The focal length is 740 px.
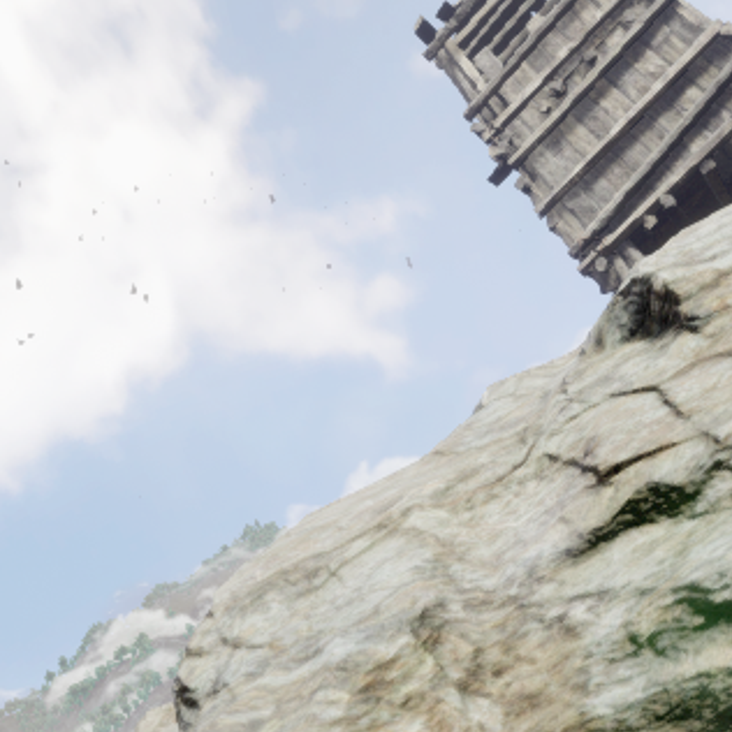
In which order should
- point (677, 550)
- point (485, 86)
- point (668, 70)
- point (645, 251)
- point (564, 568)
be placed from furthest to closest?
point (485, 86)
point (645, 251)
point (668, 70)
point (564, 568)
point (677, 550)

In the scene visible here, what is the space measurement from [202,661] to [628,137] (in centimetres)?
1096

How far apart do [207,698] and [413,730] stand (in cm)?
122

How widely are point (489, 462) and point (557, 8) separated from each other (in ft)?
36.6

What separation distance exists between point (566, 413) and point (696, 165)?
872cm

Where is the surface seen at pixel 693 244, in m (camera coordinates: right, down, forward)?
(1.84, -0.66, 4.13)

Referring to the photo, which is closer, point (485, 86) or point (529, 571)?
point (529, 571)

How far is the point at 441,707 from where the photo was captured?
2.54 meters

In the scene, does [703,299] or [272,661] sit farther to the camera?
[703,299]

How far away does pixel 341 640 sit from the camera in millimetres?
2858

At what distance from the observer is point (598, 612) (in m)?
2.69

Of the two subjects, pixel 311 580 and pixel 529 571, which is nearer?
pixel 529 571

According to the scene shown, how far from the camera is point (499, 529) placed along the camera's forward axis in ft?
11.7

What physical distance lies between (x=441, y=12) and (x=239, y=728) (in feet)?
44.8

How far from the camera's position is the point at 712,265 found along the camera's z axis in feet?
12.7

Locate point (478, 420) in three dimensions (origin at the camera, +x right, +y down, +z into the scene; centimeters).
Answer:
(77, 39, 492)

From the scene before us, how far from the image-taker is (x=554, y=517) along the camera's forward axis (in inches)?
127

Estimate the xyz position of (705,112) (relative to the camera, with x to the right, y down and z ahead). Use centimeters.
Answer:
(505, -367, 1117)

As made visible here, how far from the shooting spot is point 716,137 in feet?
35.8

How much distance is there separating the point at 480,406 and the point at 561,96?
908 centimetres

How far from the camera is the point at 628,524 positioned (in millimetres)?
2998

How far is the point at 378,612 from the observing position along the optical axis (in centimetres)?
308

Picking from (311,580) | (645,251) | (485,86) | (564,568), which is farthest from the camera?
(485,86)
